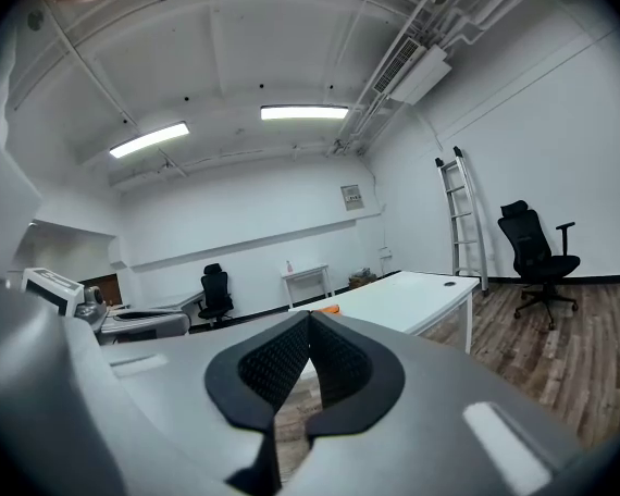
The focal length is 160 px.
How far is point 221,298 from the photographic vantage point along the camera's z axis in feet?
7.732

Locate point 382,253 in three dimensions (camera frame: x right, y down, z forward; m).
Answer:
(1.465, 0.132, 3.131)

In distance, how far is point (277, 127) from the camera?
221.6cm

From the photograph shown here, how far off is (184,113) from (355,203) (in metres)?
3.126

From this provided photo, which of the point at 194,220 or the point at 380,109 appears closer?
the point at 380,109

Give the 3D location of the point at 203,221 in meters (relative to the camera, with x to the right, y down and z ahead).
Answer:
(-1.810, -0.435, 2.493)

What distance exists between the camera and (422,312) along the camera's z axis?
0.486 metres

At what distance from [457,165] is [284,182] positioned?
2685 millimetres

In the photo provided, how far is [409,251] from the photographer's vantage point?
268.8 centimetres

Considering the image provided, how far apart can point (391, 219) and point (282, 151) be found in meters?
2.432

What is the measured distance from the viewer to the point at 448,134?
140.2 centimetres

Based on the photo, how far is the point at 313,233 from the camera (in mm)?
2936

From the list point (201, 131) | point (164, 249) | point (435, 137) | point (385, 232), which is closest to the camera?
point (435, 137)

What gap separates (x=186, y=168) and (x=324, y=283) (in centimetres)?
323.4

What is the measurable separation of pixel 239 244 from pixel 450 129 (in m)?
3.559

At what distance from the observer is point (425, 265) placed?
94.50 inches

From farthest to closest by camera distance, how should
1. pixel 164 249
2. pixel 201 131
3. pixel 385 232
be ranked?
1. pixel 385 232
2. pixel 164 249
3. pixel 201 131

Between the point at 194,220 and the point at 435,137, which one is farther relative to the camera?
the point at 194,220

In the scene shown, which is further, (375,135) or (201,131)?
(375,135)

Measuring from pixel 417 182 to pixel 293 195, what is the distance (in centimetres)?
209.8

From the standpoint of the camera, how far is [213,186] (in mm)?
2529

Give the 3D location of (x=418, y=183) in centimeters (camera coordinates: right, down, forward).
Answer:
(168.9, -99.8, 213.5)

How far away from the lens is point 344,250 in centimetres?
303.6
